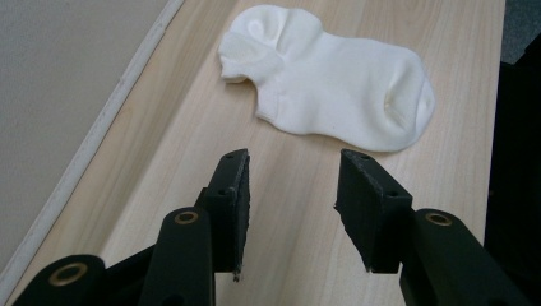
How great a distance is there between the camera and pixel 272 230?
0.163 metres

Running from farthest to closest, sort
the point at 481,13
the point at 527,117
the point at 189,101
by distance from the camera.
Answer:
the point at 527,117 → the point at 481,13 → the point at 189,101

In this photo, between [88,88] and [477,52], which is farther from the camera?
[477,52]

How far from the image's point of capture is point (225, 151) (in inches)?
7.01

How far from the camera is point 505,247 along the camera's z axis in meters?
0.233

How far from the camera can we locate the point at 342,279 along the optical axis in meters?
0.155

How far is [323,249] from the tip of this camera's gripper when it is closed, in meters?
0.070

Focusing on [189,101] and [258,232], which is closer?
[258,232]

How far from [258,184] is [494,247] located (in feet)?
0.712

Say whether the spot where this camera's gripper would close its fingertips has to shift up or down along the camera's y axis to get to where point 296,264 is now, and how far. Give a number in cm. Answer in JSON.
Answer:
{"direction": "down", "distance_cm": 5.6}

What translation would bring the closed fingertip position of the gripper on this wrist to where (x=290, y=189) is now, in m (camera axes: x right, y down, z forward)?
(0.002, 0.015, 0.057)

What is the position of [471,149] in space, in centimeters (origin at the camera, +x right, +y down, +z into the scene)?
(13.0, -0.2, 17.9)

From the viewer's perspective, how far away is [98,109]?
0.565 feet

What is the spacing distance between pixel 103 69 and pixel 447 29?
0.243m

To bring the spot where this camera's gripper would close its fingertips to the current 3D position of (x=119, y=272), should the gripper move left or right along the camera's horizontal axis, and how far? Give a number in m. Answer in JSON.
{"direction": "left", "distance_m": 0.044}

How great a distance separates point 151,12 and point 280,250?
18.0cm

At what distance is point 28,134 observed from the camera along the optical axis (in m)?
0.133

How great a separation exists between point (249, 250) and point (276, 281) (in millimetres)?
22

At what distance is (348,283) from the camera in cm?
15.4

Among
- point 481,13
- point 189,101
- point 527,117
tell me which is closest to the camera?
point 189,101

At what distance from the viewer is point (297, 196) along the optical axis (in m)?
0.169

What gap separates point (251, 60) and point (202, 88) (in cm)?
3.9

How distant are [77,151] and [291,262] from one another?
0.474 ft

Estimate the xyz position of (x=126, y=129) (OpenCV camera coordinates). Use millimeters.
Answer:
(-95, -16, 182)

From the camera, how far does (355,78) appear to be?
0.637 feet

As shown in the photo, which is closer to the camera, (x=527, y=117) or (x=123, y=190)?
(x=123, y=190)

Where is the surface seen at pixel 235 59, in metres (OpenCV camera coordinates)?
(-0.024, -0.064, 0.189)
